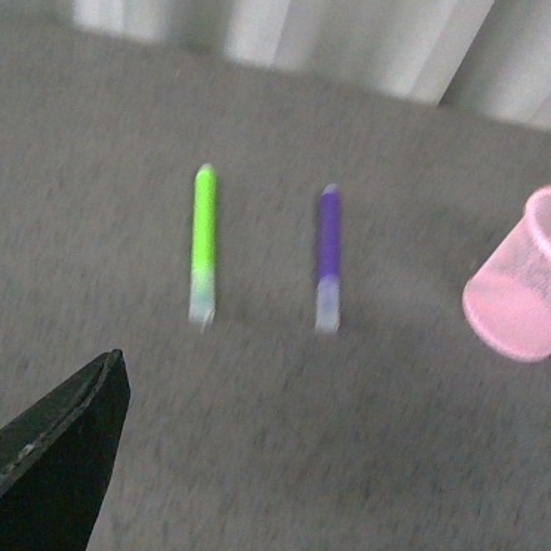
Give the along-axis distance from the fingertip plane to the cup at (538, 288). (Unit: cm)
roughly 24.2 cm
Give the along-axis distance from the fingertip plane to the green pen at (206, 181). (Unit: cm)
roughly 33.4 cm
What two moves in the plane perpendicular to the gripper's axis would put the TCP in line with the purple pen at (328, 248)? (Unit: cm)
0.8 cm right / 14.8 cm down
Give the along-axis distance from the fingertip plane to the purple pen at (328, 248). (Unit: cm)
roughly 30.7 cm
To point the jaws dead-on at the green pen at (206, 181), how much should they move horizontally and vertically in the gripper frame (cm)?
8.3 cm left / 10.6 cm down
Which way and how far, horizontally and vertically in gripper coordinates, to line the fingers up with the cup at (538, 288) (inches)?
5.6 in right / 5.6 in down
